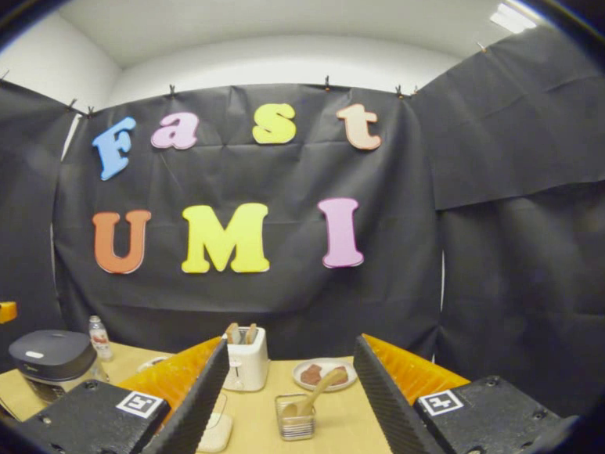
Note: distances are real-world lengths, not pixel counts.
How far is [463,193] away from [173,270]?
118.5 cm

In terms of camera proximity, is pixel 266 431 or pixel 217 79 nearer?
pixel 266 431

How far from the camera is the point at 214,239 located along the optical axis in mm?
927

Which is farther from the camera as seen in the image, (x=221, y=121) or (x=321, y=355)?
(x=221, y=121)

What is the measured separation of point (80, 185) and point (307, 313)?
119.8cm

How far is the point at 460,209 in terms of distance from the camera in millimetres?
855

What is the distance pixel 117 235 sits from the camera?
0.858m

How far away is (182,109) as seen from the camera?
1.022 meters

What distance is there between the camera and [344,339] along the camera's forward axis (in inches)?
35.00

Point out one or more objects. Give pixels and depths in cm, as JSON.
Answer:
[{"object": "wooden spoon", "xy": [316, 391], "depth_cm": 39.4}, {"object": "chopstick holder", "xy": [295, 418], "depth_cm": 35.4}]

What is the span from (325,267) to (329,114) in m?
0.794

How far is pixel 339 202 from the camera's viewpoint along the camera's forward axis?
0.979m

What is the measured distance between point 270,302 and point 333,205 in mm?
485

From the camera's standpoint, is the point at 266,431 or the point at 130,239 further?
the point at 130,239

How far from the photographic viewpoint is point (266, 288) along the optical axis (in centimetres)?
90.0

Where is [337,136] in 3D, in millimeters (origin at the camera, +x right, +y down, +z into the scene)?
(161, -460, 1057)

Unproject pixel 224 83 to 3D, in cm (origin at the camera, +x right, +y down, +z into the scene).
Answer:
(-41.9, -92.6, 115.2)

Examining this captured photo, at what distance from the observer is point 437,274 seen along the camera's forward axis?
3.114ft
